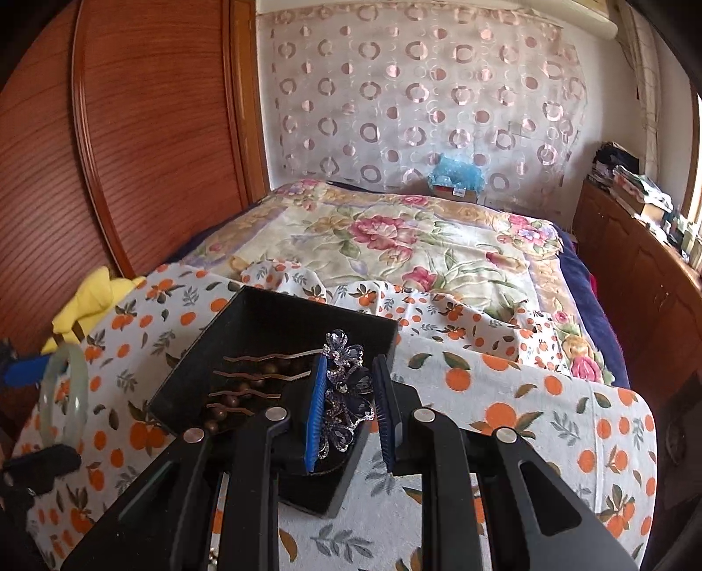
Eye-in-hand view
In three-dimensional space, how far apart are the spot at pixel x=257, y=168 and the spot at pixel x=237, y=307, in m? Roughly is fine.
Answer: 2.1
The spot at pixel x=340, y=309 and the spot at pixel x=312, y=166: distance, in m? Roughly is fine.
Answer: 2.1
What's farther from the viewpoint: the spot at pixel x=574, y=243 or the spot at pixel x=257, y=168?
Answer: spot at pixel x=257, y=168
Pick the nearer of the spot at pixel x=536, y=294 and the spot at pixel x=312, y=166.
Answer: spot at pixel x=536, y=294
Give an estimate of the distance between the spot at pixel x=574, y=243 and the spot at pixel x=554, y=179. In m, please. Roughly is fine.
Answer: 0.5
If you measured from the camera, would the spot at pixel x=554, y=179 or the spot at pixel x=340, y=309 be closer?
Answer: spot at pixel x=340, y=309
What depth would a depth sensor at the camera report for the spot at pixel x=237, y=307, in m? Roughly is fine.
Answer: 0.2
